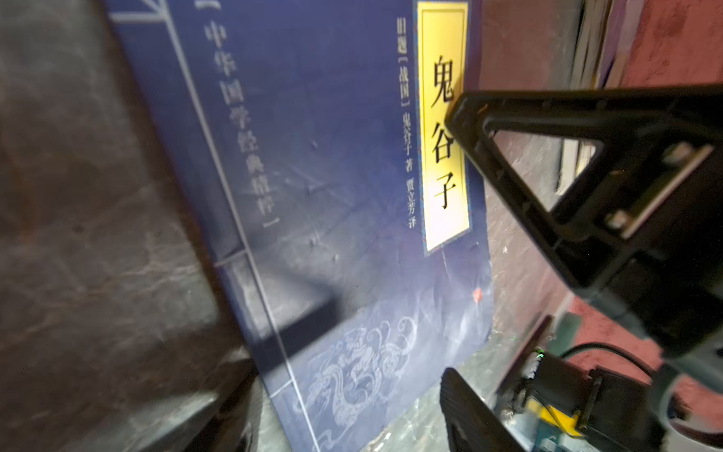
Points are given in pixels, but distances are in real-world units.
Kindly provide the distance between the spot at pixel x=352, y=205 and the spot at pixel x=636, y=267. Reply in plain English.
About 8.9 cm apart.
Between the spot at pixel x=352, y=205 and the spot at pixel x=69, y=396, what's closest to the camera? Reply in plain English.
Going with the spot at pixel x=69, y=396.
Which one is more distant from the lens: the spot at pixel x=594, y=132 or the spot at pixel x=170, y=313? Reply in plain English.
Looks like the spot at pixel x=594, y=132.
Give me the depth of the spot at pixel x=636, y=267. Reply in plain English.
Depth: 8.5 cm.
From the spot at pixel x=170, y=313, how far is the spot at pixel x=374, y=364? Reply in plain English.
Around 9.3 cm, point to point.
